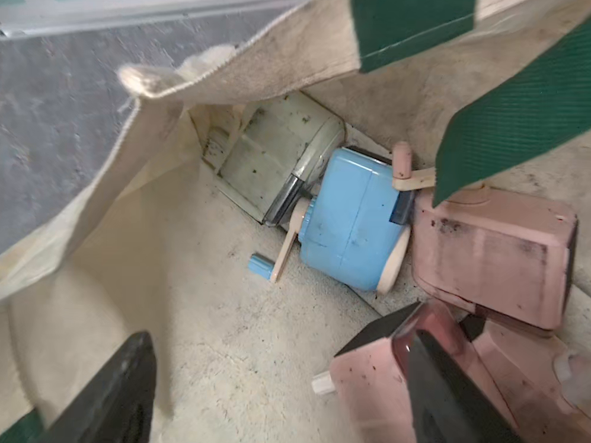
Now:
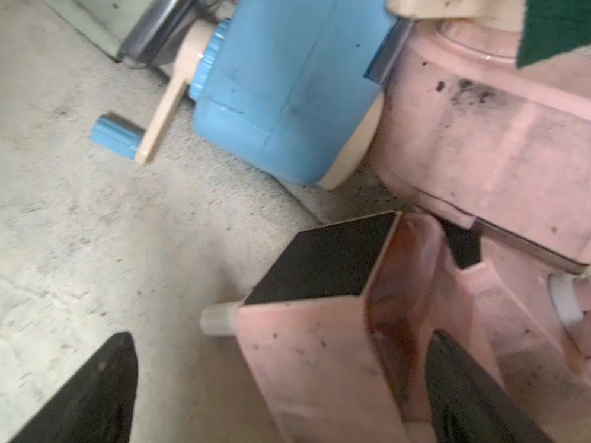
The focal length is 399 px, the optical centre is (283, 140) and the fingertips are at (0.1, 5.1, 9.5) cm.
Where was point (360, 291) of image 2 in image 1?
[389, 335]
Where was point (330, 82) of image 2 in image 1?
[371, 226]
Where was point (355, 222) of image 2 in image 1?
[399, 310]
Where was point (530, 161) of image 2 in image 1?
[491, 263]
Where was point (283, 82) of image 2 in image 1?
[346, 227]
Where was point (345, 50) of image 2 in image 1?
[376, 208]
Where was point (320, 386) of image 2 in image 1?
[377, 400]
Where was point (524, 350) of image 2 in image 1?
[529, 401]
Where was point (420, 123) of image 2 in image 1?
[429, 245]
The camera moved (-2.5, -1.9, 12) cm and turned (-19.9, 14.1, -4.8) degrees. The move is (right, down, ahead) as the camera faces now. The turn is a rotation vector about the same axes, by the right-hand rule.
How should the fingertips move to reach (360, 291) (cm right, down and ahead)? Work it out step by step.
Match in image 1: (389, 335)
Lens distortion: small, but non-square pixels can throw off triangulation
Depth by eye ≈ 11.0 cm
Right of the camera ≈ 2.1 cm
Down from the camera ≈ 3.9 cm
From the fingertips = (right, down, depth) - fingertips = (2.1, 3.9, 11.0) - (0.1, 5.1, 9.5) = (2.0, -1.2, 1.5) cm
Between the fingers? no
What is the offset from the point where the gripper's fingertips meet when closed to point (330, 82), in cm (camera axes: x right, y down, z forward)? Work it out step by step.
Match in image 1: (371, 226)
Lens distortion: small
Without the rotation = (371, 226) rotated by (19.9, -14.1, 4.8) degrees = (269, 88)
Shift in x = 269 - 330 = -61 px
Pixels from centre = 269 - 283 = -14 px
Depth = (focal length · move right - pixels from centre · move ahead) / shift = (399 · (-2.5) - (-14) · 12) / (-61) = (-997.5 - (-168)) / (-61) = -829.5 / (-61) = 13.6 cm
Right of the camera ≈ 1.6 cm
Down from the camera ≈ -1.8 cm
From the fingertips = (right, down, depth) - fingertips = (1.6, -1.8, 13.6) - (0.1, 5.1, 9.5) = (1.5, -6.9, 4.1) cm
Between the fingers? no
